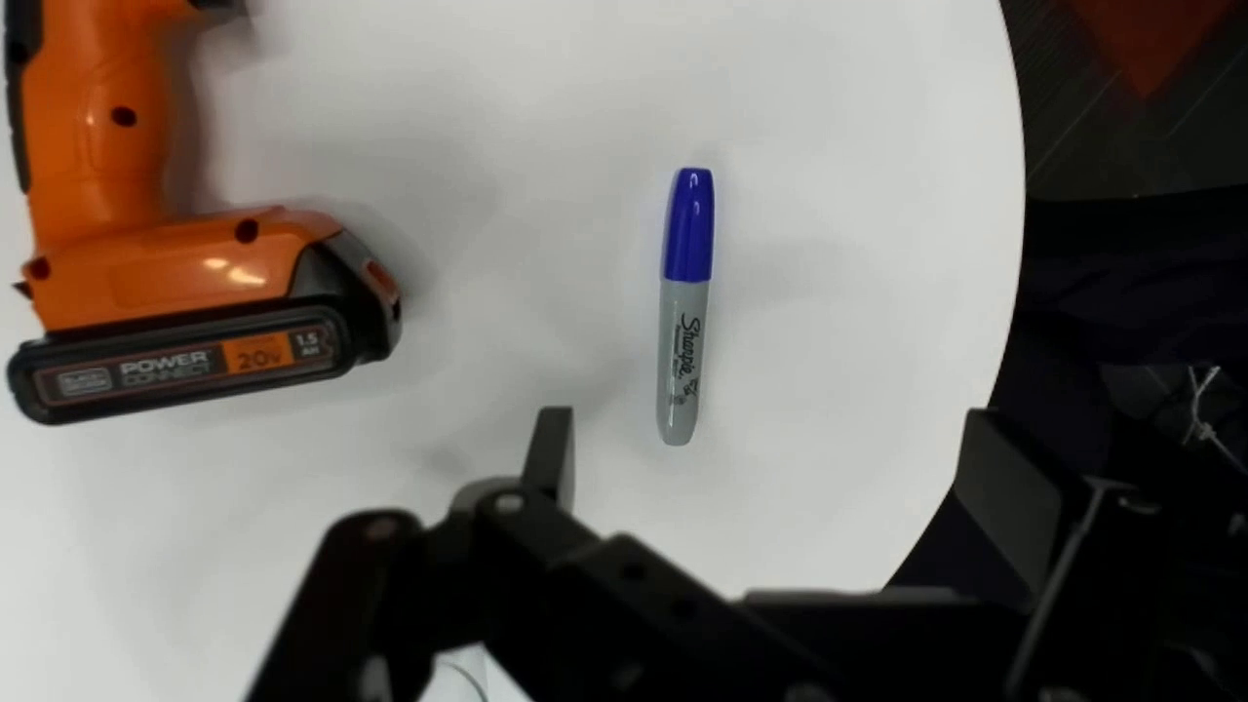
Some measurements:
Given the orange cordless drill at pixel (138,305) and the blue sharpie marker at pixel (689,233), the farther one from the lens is the blue sharpie marker.
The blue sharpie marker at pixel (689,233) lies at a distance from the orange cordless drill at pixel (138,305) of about 21 cm.
